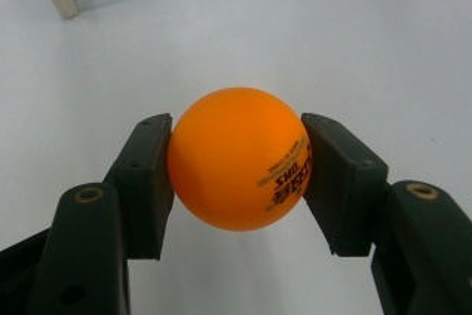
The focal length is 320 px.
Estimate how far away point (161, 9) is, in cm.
20.3
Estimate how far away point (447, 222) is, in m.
0.062
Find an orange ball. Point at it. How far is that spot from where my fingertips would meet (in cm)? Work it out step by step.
Where the fingertips would meet: pixel (238, 165), depth ≈ 11.2 cm
Orange ball: pixel (238, 149), depth ≈ 8.6 cm
Forward = object depth - fingertip depth = 8.6 - 11.2 = -2.6 cm
Right of the fingertips ≈ -0.2 cm
Down from the fingertips ≈ -0.6 cm
Straight-line distance = sqrt(forward^2 + right^2 + down^2) = sqrt((-2.6)^2 + (-0.2)^2 + (-0.6)^2) = 2.7 cm
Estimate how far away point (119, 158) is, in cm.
8.2
